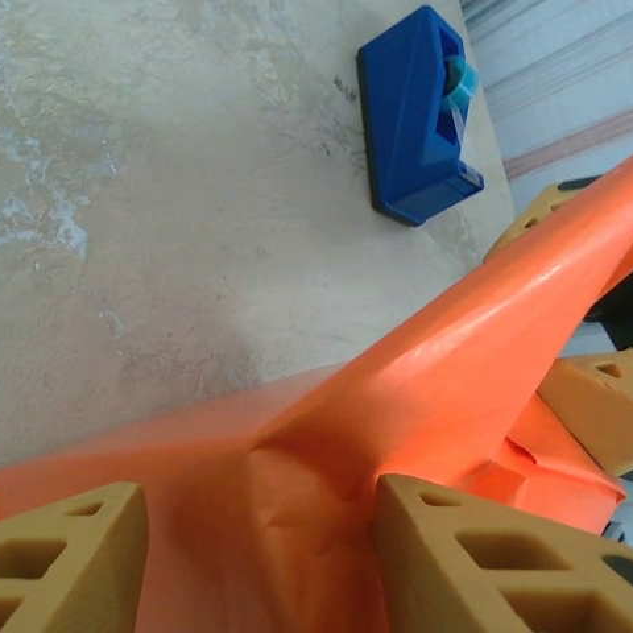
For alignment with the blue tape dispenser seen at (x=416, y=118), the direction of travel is right.
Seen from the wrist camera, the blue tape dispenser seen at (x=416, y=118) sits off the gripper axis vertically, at 3.5 cm up.
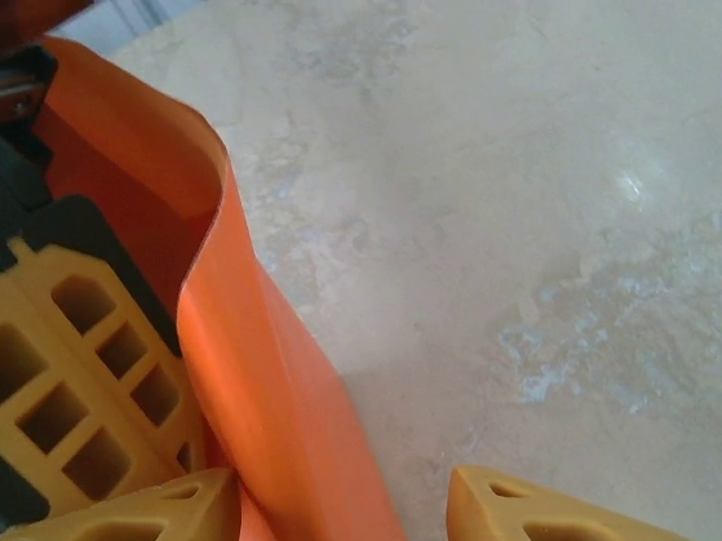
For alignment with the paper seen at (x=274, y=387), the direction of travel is left.
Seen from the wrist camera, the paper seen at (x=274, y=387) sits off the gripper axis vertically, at 2.2 cm up.
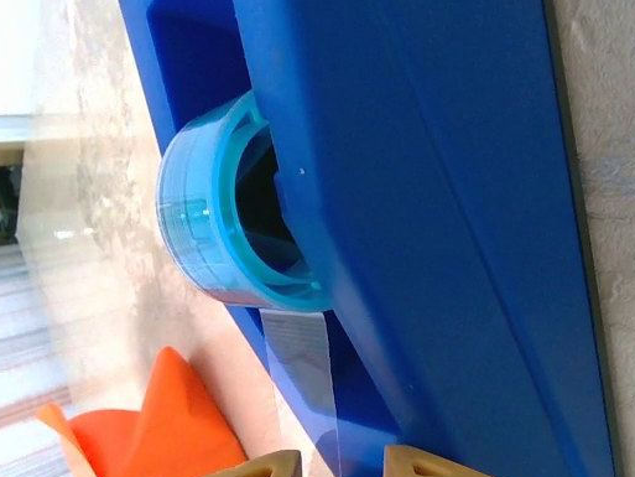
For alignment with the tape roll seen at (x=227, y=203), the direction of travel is left.
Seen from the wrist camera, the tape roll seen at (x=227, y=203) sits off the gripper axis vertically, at 5.2 cm up.
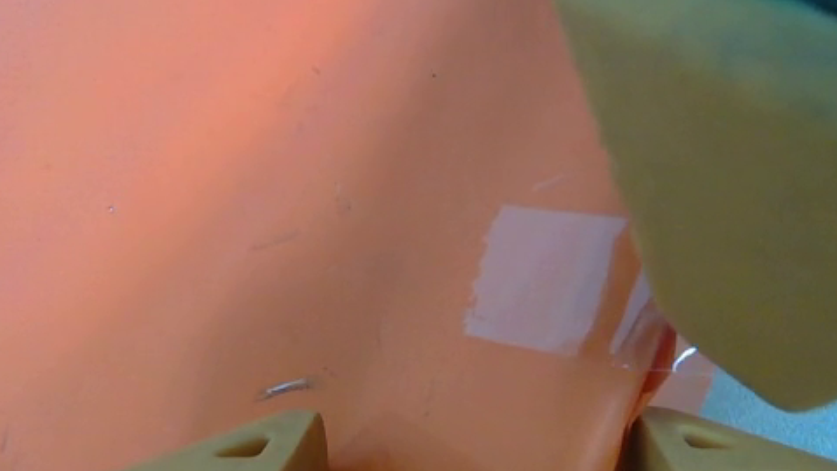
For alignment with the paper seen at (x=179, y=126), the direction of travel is left.
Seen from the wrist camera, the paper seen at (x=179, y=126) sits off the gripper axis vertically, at 2.8 cm up.
